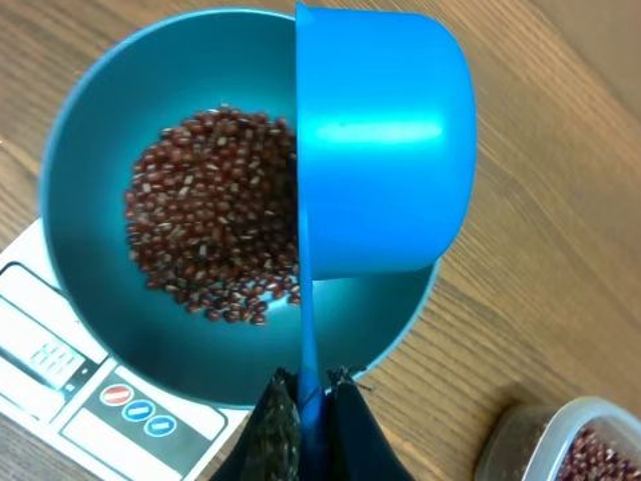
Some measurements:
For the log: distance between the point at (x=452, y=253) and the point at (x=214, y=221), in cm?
18.8
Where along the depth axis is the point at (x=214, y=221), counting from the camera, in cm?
22.1
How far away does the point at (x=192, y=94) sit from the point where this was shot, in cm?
21.8
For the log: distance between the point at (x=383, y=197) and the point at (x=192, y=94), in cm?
14.7
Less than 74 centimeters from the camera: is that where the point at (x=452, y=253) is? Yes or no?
yes
